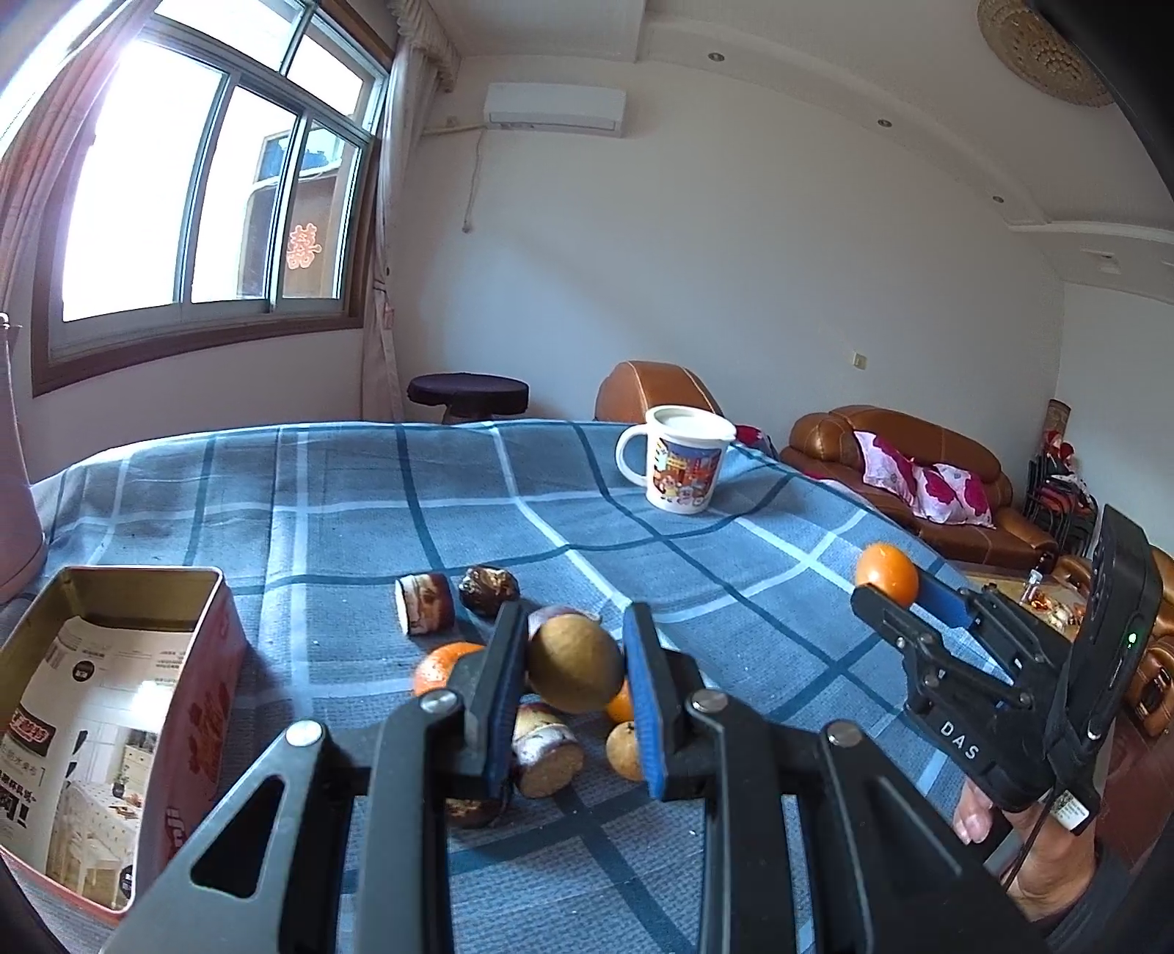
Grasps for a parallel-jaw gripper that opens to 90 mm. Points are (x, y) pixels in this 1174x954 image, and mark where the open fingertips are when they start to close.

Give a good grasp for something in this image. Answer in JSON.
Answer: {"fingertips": [[368, 608], [485, 614]]}

